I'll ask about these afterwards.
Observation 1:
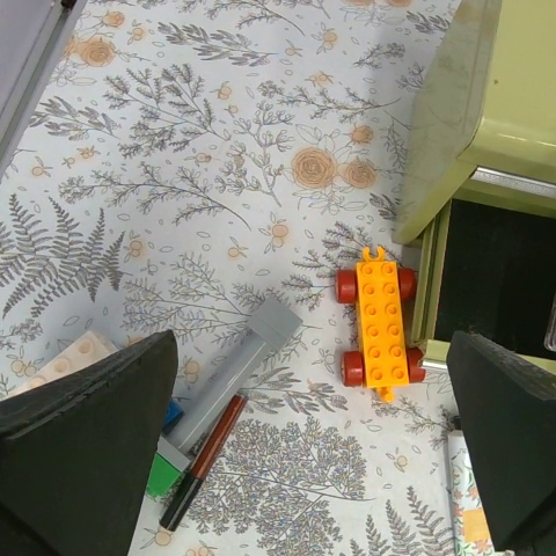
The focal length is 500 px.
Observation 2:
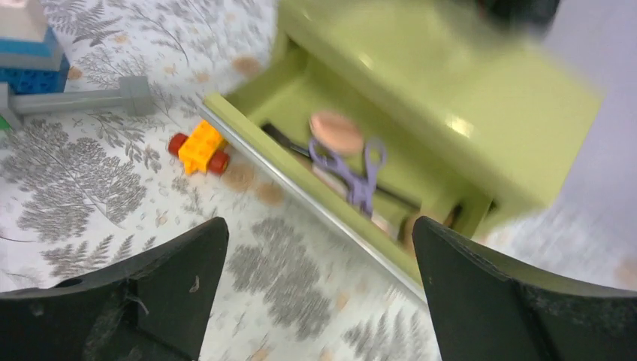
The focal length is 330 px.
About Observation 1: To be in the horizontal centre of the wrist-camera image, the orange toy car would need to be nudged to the left.
